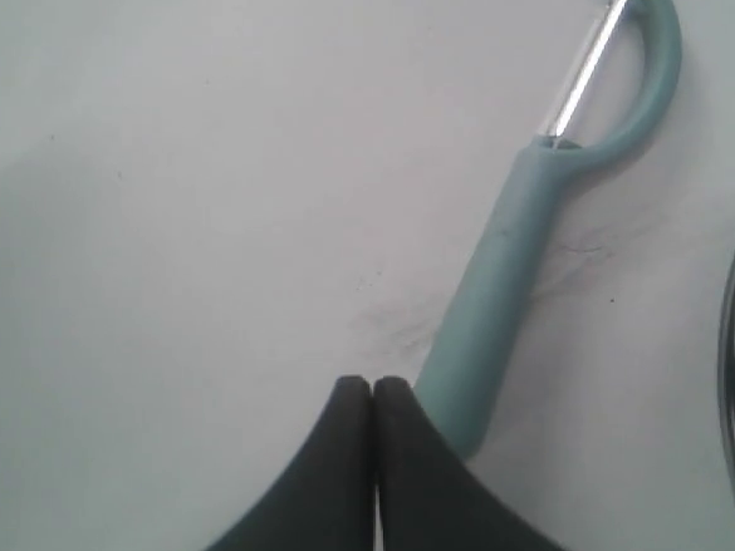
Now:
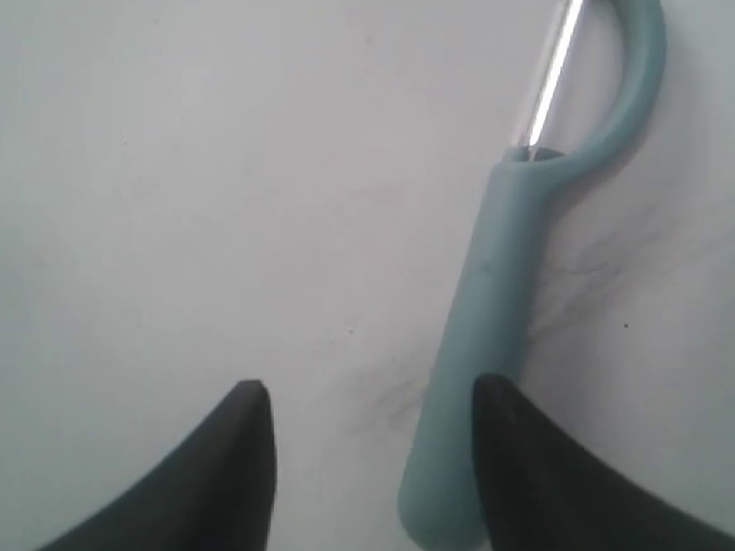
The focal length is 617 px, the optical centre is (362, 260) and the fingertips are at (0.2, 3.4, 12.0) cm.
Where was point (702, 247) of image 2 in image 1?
[686, 243]
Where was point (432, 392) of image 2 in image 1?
[443, 332]
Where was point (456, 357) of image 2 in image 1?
[469, 302]
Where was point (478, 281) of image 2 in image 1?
[496, 242]
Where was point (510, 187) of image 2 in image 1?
[534, 168]
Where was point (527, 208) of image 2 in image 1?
[545, 187]
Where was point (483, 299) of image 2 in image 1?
[498, 257]
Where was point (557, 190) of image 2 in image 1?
[572, 176]
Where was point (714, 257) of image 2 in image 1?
[694, 253]
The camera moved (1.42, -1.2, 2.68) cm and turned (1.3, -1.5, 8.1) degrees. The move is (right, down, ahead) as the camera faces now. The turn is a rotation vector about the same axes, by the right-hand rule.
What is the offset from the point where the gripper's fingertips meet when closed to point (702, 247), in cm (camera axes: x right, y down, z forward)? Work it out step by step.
In image 1: (686, 243)
Lens distortion: small
Without the rotation = (686, 243) rotated by (-1.3, 1.5, -8.1) degrees = (702, 210)
Disparity in y = 210 − 247 = -37 px
Pixels from centre = 210 − 260 = -50 px
Depth = (focal length × move down − pixels from centre × move ahead) / disparity = (617 × (-1.2) − (-50) × 2.68) / (-37) = (-740.4 − (-134)) / (-37) = -606.4 / (-37) = 16.4 cm
Right of the camera = (x − centre x) × depth / focal length = (702 − 362) × 16.4 / 617 = 9.0 cm
Down from the camera = (y − centre y) × depth / focal length = (247 − 260) × 16.4 / 617 = -0.3 cm
From the fingertips = (right, down, depth) − fingertips = (9.0, -0.3, 16.4) − (0.2, 3.4, 12.0) = (8.8, -3.7, 4.4) cm
Between the fingers? no
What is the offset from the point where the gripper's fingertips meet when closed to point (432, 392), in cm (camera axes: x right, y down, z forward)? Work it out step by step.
In image 1: (443, 332)
Lens distortion: small
Without the rotation = (443, 332) rotated by (-1.3, 1.5, -8.1) degrees = (470, 333)
Disparity in y = 333 − 392 = -59 px
Pixels from centre = 333 − 260 = 73 px
Depth = (focal length × move down − pixels from centre × move ahead) / disparity = (617 × (-1.2) − 73 × 2.68) / (-59) = (-740.4 − 195.64) / (-59) = -936.04 / (-59) = 15.9 cm
Right of the camera = (x − centre x) × depth / focal length = (432 − 362) × 15.9 / 617 = 1.8 cm
Down from the camera = (y − centre y) × depth / focal length = (392 − 260) × 15.9 / 617 = 3.4 cm
From the fingertips = (right, down, depth) − fingertips = (1.8, 3.4, 15.9) − (0.2, 3.4, 12.0) = (1.6, 0.0, 3.9) cm
Between the fingers? no
